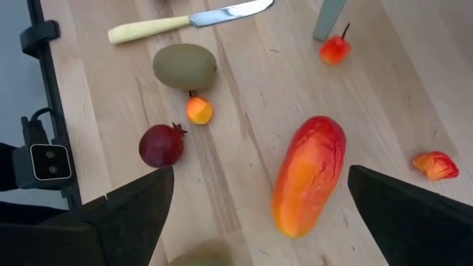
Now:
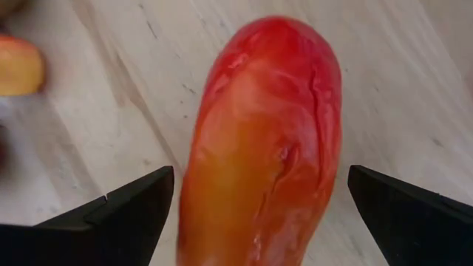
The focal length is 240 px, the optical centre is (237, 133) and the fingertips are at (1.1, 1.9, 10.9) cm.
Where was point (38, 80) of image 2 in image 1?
[211, 119]
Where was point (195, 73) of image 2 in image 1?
[281, 127]
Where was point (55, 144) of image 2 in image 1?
[206, 148]
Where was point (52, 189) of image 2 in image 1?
[200, 169]
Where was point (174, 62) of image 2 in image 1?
[272, 121]
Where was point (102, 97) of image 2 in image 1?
[235, 131]
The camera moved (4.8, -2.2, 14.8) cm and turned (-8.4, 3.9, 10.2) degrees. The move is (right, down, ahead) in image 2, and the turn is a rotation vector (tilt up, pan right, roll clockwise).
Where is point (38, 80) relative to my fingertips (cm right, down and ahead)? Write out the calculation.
In image 1: (211, 119)
Lens distortion: small
Without the rotation = (211, 119) rotated by (8.4, -3.9, -10.2) degrees = (188, 89)
Shift in x = 188 - 38 = 150 px
Pixels from centre = 188 - 237 = -49 px
Depth = (focal length * move right - pixels from centre * move ahead) / shift = (240 * 4.8 - (-49) * 14.8) / 150 = (1152 - (-725.2)) / 150 = 1877.2 / 150 = 12.5 cm
Right of the camera = (x - centre x) * depth / focal length = (38 - 237) * 12.5 / 240 = -10.4 cm
Down from the camera = (y - centre y) * depth / focal length = (80 - 133) * 12.5 / 240 = -2.8 cm
From the fingertips = (right, down, depth) - fingertips = (-10.4, -2.8, 12.5) - (1.1, 1.9, 10.9) = (-11.5, -4.7, 1.6) cm
Would closing now pinch that exact spot? no
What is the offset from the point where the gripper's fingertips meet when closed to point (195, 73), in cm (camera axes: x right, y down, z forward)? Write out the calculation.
In image 1: (281, 127)
Lens distortion: small
Without the rotation = (281, 127) rotated by (8.4, -3.9, -10.2) degrees = (260, 85)
Shift in x = 260 - 195 = 65 px
Pixels from centre = 260 - 237 = 23 px
Depth = (focal length * move right - pixels from centre * move ahead) / shift = (240 * 4.8 - 23 * 14.8) / 65 = (1152 - 340.4) / 65 = 811.6 / 65 = 12.5 cm
Right of the camera = (x - centre x) * depth / focal length = (195 - 237) * 12.5 / 240 = -2.2 cm
Down from the camera = (y - centre y) * depth / focal length = (73 - 133) * 12.5 / 240 = -3.1 cm
From the fingertips = (right, down, depth) - fingertips = (-2.2, -3.1, 12.5) - (1.1, 1.9, 10.9) = (-3.3, -5.0, 1.6) cm
Would closing now pinch that exact spot? no
